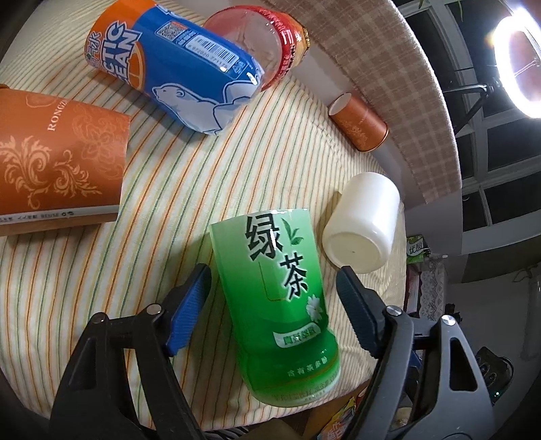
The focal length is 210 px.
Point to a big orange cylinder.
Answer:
(57,159)

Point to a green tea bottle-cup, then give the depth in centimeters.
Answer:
(281, 298), 9.0 centimeters

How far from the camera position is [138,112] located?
0.111 metres

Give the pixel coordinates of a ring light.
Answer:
(517,64)

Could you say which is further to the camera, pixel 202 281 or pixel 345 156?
pixel 345 156

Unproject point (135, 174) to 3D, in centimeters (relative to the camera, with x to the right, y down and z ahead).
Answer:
(-8.3, -2.4, 10.7)

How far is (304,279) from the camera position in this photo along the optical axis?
98 mm

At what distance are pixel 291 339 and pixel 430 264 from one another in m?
1.208

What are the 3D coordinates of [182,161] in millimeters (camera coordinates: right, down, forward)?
(-61, -36, 129)

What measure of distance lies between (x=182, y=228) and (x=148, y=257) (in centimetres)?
2.8

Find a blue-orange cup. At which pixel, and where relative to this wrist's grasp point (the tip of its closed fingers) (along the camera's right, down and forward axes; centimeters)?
(179, 64), offset (-4.9, -11.5, -4.8)

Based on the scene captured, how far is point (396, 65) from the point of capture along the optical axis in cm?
19.9

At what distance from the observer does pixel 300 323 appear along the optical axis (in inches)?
3.57

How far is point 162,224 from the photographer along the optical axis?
0.374 ft

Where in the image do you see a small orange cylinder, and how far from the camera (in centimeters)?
(360,127), 27.5 centimeters

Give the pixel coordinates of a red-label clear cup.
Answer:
(267,41)

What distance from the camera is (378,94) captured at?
0.850 ft

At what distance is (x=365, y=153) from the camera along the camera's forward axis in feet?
1.172

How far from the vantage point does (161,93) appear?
3.67 inches

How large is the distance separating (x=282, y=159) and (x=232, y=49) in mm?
119

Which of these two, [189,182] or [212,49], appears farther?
[189,182]

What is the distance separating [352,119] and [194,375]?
34.5 centimetres

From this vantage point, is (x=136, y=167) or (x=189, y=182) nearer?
(x=136, y=167)
